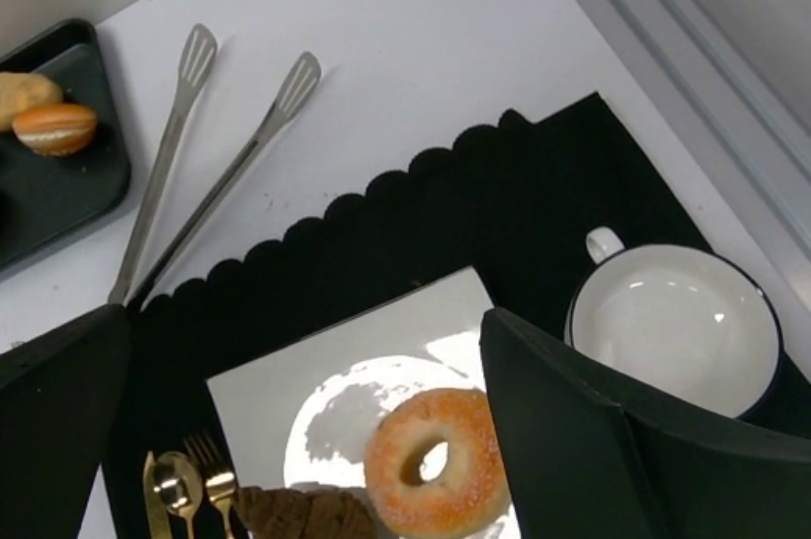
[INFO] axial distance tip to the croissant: 0.7 inches
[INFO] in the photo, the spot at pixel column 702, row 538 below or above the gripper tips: Below
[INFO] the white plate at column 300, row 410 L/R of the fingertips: Left
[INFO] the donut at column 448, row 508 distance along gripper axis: 1.1 inches
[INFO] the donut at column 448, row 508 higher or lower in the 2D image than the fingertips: Lower
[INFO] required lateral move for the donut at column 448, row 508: Right
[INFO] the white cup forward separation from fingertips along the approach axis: 4.5 inches
